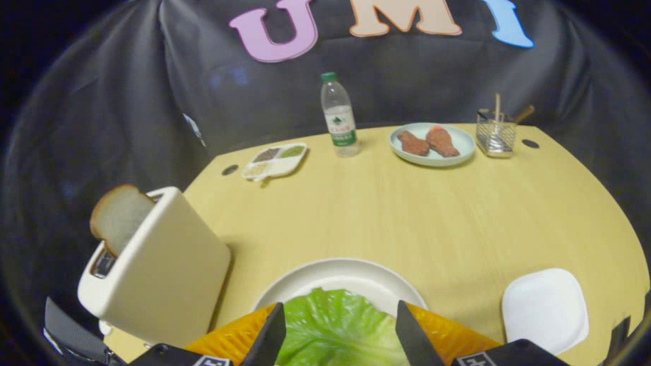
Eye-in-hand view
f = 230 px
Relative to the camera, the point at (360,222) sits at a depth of 37.5cm.
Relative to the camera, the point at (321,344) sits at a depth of 18.6cm.
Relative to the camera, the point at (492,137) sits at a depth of 45.0cm.
